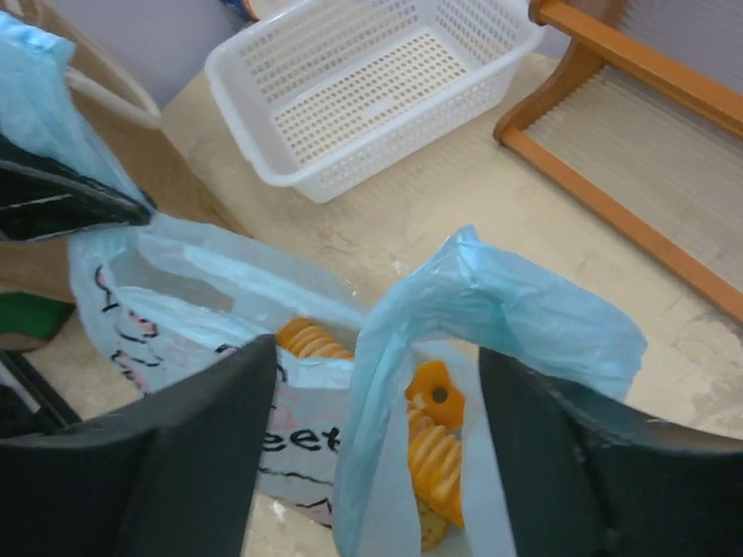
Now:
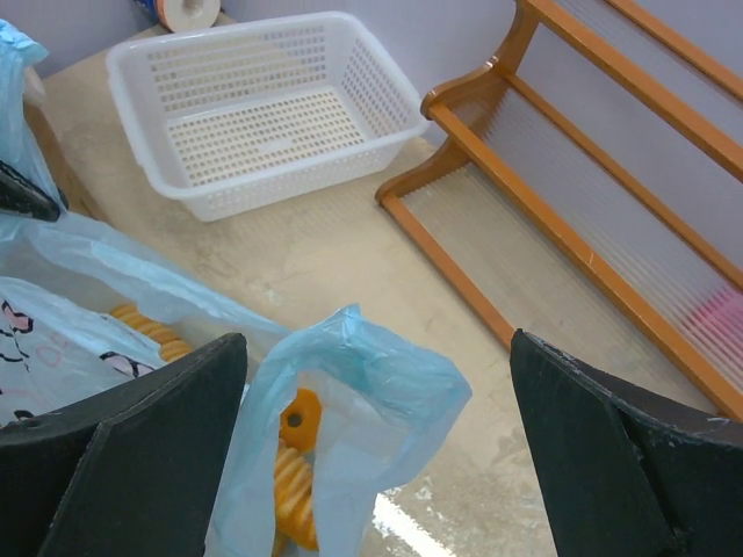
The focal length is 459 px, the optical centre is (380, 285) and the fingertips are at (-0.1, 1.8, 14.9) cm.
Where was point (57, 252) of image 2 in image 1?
[158, 257]
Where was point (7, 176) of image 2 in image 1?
[92, 189]
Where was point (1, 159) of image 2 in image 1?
[81, 173]
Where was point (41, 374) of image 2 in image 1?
[176, 375]
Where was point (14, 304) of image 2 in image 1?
[137, 312]
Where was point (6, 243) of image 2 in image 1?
[120, 255]
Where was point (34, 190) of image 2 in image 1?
[120, 198]
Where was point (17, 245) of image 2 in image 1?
[132, 256]
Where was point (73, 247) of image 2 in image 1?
[168, 252]
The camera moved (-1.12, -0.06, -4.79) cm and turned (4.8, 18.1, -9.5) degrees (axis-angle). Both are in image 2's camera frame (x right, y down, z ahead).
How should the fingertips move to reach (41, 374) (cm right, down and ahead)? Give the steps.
Match in image 1: (176, 375)
Lens distortion: small
Without the rotation = (176, 375) rotated by (-4.8, -18.1, 9.5) degrees = (-61, 384)
Disparity in x = -61 - 41 = -102 px
Pixels from centre = -61 - 380 = -441 px
Depth = (focal length * move right - pixels from centre * move ahead) / disparity = (459 * (-1.12) - (-441) * (-4.79)) / (-102) = (-514.08 - 2112.39) / (-102) = -2626.47 / (-102) = 25.7 cm
Right of the camera ≈ -19.4 cm
Down from the camera ≈ 5.0 cm
Offset = (right, down, depth) - fingertips = (-19.4, 5.0, 25.7) - (-0.1, 1.8, 14.9) = (-19.3, 3.2, 10.8) cm
Would closing now pinch that exact spot? no
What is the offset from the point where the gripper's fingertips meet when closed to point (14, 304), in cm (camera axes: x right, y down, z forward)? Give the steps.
Match in image 1: (137, 312)
Lens distortion: small
Without the rotation = (137, 312) rotated by (-4.8, -18.1, 9.5) degrees = (-102, 297)
Disparity in x = -102 - 14 = -116 px
Pixels from centre = -102 - 380 = -482 px
Depth = (focal length * move right - pixels from centre * move ahead) / disparity = (459 * (-1.12) - (-482) * (-4.79)) / (-116) = (-514.08 - 2308.78) / (-116) = -2822.86 / (-116) = 24.3 cm
Right of the camera ≈ -19.7 cm
Down from the camera ≈ 1.0 cm
Offset = (right, down, depth) - fingertips = (-19.7, 1.0, 24.3) - (-0.1, 1.8, 14.9) = (-19.6, -0.8, 9.4) cm
Would closing now pinch that exact spot? no
